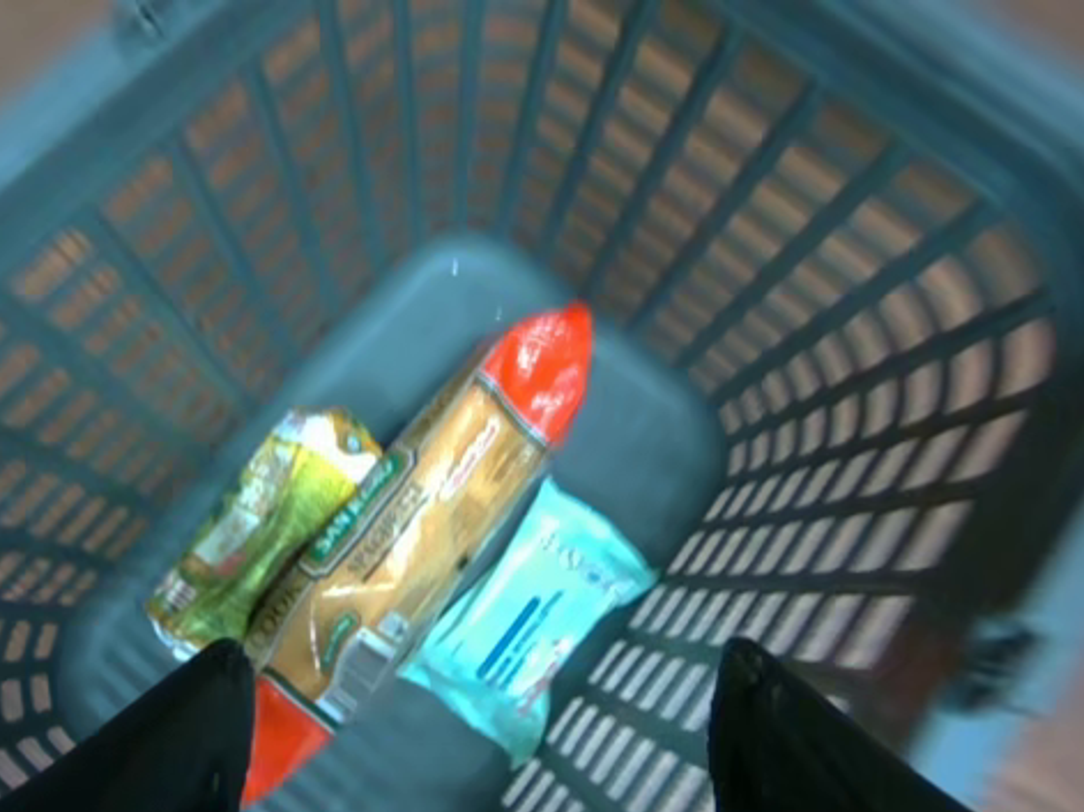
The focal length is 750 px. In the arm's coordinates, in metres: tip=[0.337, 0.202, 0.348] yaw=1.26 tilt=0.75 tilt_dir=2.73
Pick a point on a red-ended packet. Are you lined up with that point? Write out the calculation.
Red-ended packet: at (353, 606)
Going straight down, the gripper lands at: (409, 646)
Error right in the picture: about -0.028 m
Error up in the picture: about 0.018 m
Picture right, in the arm's axes = (cos(yaw), sin(yaw)) = (cos(1.26), sin(1.26)) = (0.306, 0.952)
Picture up, in the arm's axes = (-sin(yaw), cos(yaw)) = (-0.952, 0.306)
Move = error right * picture right + error up * picture up = -0.028 * (0.306, 0.952) + 0.018 * (-0.952, 0.306) = (-0.026, -0.021) m
Target = tip + move = (0.337, 0.202) + (-0.026, -0.021) = (0.311, 0.181) m
Length of the move = sqrt((-0.026)^2 + (-0.021)^2) = 0.033 m
Lined up (within 0.02 m)? 0.033 >= 0.02, so no
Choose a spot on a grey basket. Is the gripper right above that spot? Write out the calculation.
Grey basket: at (864, 226)
Going straight down, the gripper lands at: (409, 646)
Error right in the picture: about 0.166 m
Error up in the picture: about 0.158 m
Picture right, in the arm's axes = (cos(yaw), sin(yaw)) = (cos(1.26), sin(1.26)) = (0.306, 0.952)
Picture up, in the arm's axes = (-sin(yaw), cos(yaw)) = (-0.952, 0.306)
Move = error right * picture right + error up * picture up = 0.166 * (0.306, 0.952) + 0.158 * (-0.952, 0.306) = (-0.100, 0.206) m
Target = tip + move = (0.337, 0.202) + (-0.100, 0.206) = (0.237, 0.408) m
Length of the move = sqrt((-0.100)^2 + 0.206^2) = 0.229 m
Lined up (within 0.02 m)? 0.229 >= 0.02, so no
